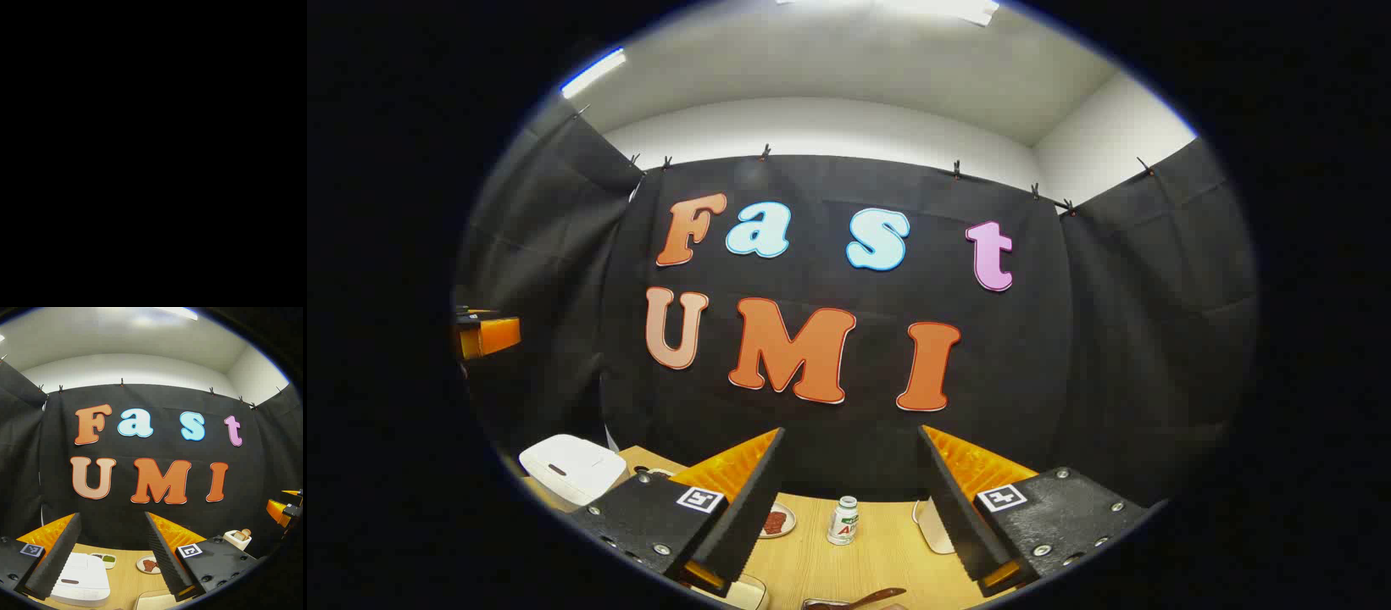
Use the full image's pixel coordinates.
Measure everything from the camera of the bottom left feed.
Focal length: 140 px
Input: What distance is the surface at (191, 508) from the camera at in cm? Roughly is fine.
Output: It's 78 centimeters away.
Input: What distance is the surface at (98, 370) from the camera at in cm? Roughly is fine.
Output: It's 99 centimeters away.
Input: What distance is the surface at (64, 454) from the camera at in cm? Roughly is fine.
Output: It's 81 centimeters away.
